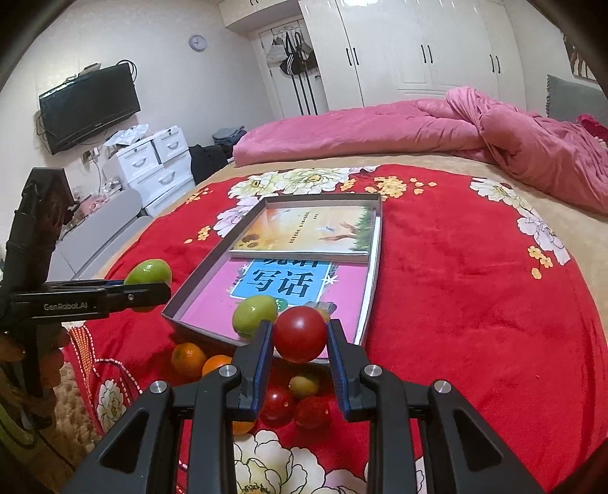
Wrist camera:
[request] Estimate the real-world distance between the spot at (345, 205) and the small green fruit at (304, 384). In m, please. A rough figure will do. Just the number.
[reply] 0.31
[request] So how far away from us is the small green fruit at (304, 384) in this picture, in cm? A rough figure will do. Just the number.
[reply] 17
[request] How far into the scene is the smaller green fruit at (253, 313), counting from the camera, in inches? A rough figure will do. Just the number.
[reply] 8
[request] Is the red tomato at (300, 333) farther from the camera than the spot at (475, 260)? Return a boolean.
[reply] False
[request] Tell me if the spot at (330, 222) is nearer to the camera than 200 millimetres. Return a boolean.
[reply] False
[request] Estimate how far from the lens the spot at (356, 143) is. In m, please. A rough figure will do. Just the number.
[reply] 0.65
